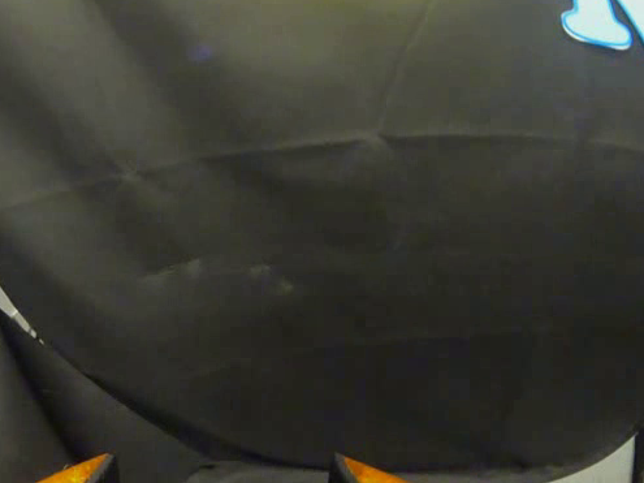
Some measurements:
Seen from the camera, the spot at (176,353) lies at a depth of 27 inches.
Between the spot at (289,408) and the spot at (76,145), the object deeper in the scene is the spot at (289,408).
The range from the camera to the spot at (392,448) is 36 inches.
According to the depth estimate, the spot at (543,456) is 37 inches from the camera.
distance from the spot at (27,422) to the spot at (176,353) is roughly 12 inches
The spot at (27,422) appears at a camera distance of 20 inches.
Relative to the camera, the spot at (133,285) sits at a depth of 23 inches.
